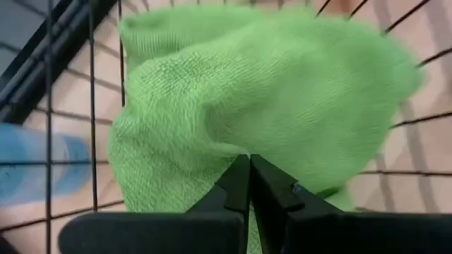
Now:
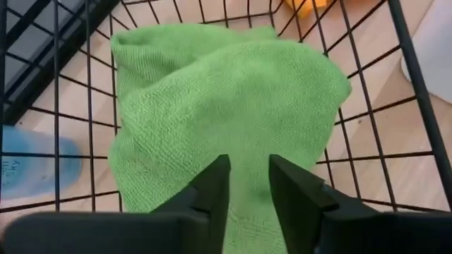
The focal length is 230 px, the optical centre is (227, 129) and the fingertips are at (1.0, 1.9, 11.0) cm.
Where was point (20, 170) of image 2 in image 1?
[18, 176]
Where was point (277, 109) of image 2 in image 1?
[322, 99]
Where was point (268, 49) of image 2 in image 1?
[311, 26]
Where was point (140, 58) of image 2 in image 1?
[152, 42]
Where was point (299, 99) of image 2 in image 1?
[350, 89]
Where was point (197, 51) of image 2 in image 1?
[219, 32]
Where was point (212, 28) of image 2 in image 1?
[236, 8]
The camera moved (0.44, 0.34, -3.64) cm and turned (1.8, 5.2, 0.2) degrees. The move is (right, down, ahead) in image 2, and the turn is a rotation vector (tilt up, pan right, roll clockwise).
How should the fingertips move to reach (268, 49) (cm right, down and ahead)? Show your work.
Same point in image 1: (311, 26)
Lens distortion: small
Corrected for the turn = (311, 26) rotated by (-1.8, -5.2, -0.2) degrees = (287, 37)
Parallax in x = 287 - 268 = 19 px
Pixels from centre = 287 - 227 = 60 px
Depth = (focal length · move right - pixels from centre · move ahead) / parallax = (230 · 0.44 - 60 · (-3.64)) / 19 = (101.2 - (-218.4)) / 19 = 319.6 / 19 = 16.8 cm
Right of the camera = (x - centre x) · depth / focal length = (268 - 227) · 16.8 / 230 = 3.0 cm
Down from the camera = (y - centre y) · depth / focal length = (49 - 129) · 16.8 / 230 = -5.8 cm
Offset = (right, down, depth) - fingertips = (3.0, -5.8, 16.8) - (1.0, 1.9, 11.0) = (2.0, -7.7, 5.8) cm
Is that point where the fingertips would close? no
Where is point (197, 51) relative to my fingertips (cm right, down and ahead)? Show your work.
Same point in image 1: (219, 32)
Lens distortion: small, but the shift is too small to rely on once the turn is undone
Depth ≈ 20.7 cm
Right of the camera = (x - centre x) · depth / focal length = (197 - 227) · 20.7 / 230 = -2.7 cm
Down from the camera = (y - centre y) · depth / focal length = (51 - 129) · 20.7 / 230 = -7.0 cm
Offset = (right, down, depth) - fingertips = (-2.7, -7.0, 20.7) - (1.0, 1.9, 11.0) = (-3.7, -8.9, 9.7) cm
Is that point where the fingertips would close? no
